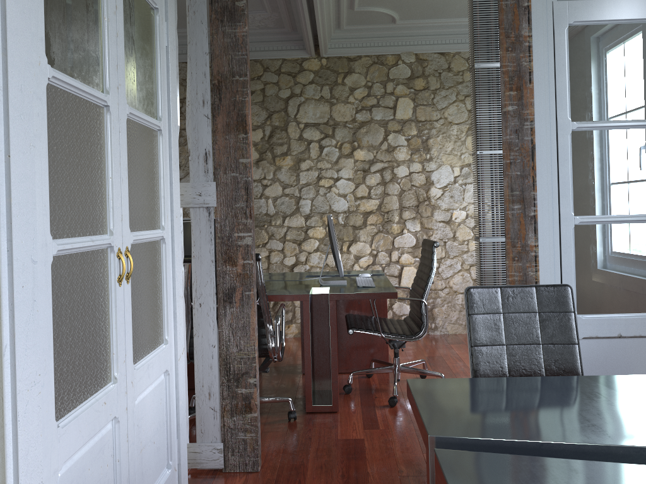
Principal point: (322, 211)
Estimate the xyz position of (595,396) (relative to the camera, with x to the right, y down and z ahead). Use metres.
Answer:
(0.82, 0.56, 1.67)

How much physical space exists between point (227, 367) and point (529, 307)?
141 centimetres

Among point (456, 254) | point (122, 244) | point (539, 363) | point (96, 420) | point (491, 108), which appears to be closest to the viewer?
point (96, 420)

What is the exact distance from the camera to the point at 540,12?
8.36ft

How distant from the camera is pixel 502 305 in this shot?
87.8 inches

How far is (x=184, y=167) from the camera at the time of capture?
5.58 m

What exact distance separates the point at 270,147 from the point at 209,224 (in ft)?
9.71

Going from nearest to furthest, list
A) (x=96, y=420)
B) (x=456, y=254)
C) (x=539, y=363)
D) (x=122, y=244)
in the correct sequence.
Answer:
1. (x=96, y=420)
2. (x=122, y=244)
3. (x=539, y=363)
4. (x=456, y=254)

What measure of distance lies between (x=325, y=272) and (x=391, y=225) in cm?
115

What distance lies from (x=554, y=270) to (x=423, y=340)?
288cm

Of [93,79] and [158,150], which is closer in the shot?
[93,79]

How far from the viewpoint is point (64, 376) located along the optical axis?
142 centimetres

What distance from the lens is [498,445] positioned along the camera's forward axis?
1.38 metres

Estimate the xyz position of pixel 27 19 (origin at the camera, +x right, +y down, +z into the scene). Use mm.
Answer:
(-661, -428, 1250)

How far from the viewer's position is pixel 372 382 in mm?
4010

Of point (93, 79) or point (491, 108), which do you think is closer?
point (93, 79)

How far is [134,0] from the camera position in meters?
2.00

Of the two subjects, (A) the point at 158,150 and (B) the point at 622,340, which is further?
(B) the point at 622,340

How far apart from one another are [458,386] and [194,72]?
1.85 metres

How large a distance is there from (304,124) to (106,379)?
4146 mm

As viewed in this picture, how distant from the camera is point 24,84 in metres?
1.23

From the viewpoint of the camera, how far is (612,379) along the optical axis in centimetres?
182

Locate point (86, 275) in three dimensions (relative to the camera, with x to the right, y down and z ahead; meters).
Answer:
(-0.66, 0.18, 1.56)
